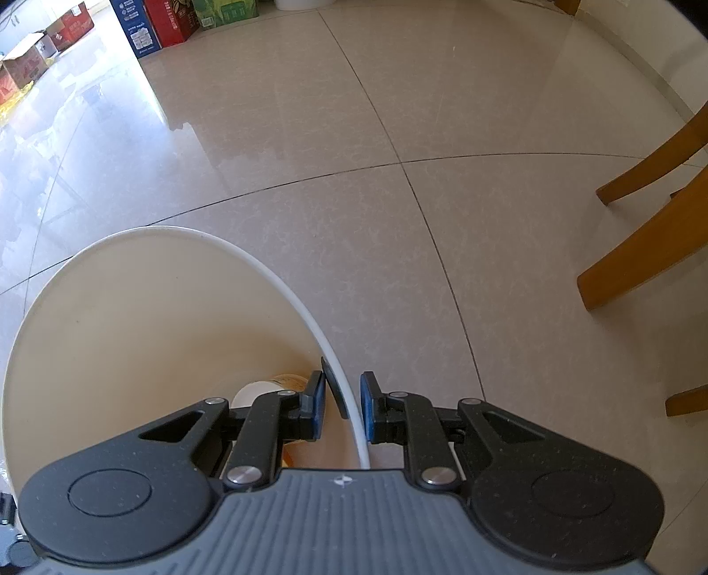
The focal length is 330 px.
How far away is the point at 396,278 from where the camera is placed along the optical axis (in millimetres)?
423

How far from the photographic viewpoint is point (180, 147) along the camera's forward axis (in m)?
0.534

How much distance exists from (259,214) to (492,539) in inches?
19.00

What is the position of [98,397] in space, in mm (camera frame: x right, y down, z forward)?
(-169, 63, 184)

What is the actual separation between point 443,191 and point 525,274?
174mm

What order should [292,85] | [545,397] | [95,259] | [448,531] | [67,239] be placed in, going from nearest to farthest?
[448,531] → [95,259] → [545,397] → [67,239] → [292,85]

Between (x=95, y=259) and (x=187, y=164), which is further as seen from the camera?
(x=187, y=164)

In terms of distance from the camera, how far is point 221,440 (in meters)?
0.079

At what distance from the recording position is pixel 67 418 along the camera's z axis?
0.160 meters

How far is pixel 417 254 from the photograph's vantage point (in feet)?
1.418

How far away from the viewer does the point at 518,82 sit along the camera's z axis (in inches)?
22.40

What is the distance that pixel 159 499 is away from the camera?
47 millimetres

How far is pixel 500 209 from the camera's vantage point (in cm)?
45.1

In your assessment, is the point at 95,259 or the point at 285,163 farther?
the point at 285,163

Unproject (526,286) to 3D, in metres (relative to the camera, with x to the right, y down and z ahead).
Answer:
(0.266, -0.032, 0.411)

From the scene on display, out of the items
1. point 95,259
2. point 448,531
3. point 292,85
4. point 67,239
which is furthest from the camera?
point 292,85

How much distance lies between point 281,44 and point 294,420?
0.929 meters

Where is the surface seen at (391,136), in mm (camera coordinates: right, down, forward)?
(94, -296, 507)

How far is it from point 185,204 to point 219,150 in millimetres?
125

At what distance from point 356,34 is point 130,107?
2.047ft

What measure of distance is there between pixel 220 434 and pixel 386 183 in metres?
0.464

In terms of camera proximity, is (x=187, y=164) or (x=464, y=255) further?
(x=187, y=164)

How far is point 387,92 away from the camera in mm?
551
